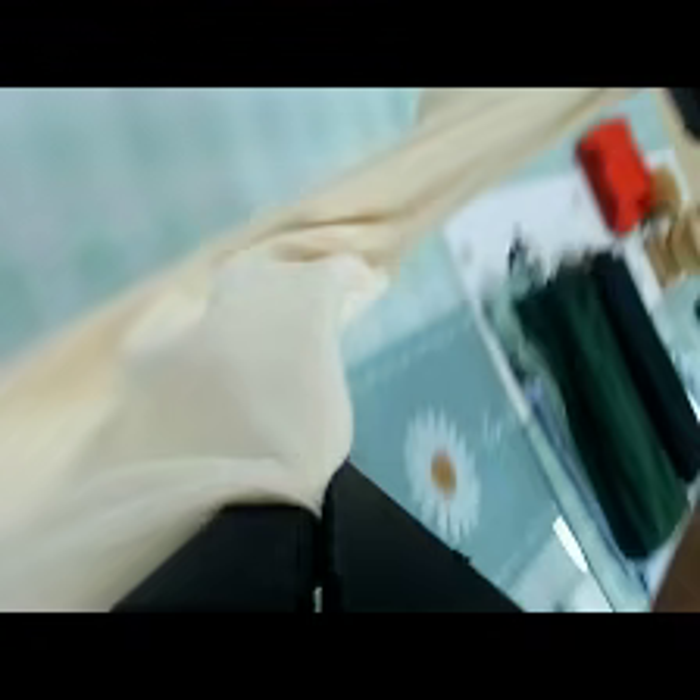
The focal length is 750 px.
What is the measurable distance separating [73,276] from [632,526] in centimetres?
76.8

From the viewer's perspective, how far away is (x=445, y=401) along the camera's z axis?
80.0 centimetres

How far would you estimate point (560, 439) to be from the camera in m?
0.941

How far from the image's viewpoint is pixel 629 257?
1.262 meters

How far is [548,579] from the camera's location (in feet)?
2.747

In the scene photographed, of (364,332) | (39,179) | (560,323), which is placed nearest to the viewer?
(39,179)

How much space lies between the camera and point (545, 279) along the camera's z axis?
1.017 metres

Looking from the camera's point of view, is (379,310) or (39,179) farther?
(379,310)

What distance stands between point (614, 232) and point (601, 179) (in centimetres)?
9.0

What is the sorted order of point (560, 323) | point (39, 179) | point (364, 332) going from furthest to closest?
point (560, 323) > point (364, 332) > point (39, 179)

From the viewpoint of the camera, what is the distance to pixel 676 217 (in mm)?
1361

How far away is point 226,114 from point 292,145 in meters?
0.081

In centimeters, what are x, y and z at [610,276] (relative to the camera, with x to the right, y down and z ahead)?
(38.8, -11.7, 102.3)

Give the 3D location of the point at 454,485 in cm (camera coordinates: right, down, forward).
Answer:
(13.2, 12.8, 77.3)

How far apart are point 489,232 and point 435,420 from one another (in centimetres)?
29.2

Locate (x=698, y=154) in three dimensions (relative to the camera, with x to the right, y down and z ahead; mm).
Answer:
(772, -431, 1558)

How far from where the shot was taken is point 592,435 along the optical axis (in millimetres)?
967

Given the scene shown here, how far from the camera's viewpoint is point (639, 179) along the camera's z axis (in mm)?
1286

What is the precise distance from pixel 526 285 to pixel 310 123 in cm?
40.6

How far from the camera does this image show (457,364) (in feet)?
2.734

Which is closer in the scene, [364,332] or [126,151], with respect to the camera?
[126,151]

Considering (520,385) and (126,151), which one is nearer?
(126,151)

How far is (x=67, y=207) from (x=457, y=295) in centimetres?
48.2
